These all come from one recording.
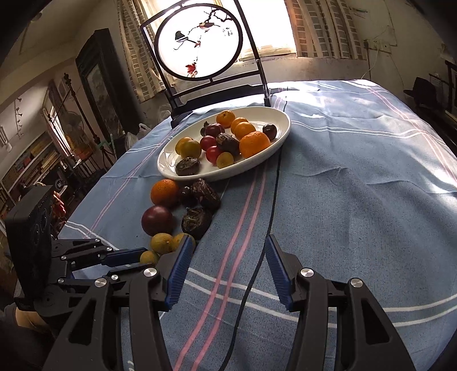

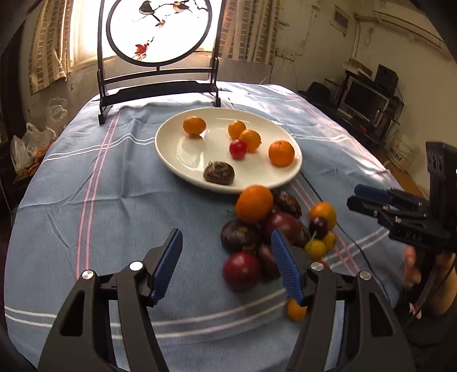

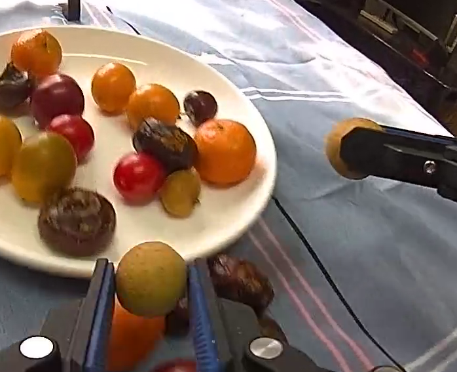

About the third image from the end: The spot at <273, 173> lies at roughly 233 mm from the camera.
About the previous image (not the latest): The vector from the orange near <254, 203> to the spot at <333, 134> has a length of 460 mm.
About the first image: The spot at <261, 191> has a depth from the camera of 217 mm.
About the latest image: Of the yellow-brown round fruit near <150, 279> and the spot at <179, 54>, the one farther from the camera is the spot at <179, 54>.
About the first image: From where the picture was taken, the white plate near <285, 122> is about 276 mm away.
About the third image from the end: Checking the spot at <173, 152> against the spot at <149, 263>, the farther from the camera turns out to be the spot at <173, 152>.
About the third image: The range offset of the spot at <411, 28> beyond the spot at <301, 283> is 1171 mm.
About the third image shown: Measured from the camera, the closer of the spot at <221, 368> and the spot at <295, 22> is the spot at <221, 368>.
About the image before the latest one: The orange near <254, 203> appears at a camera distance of 175 mm.
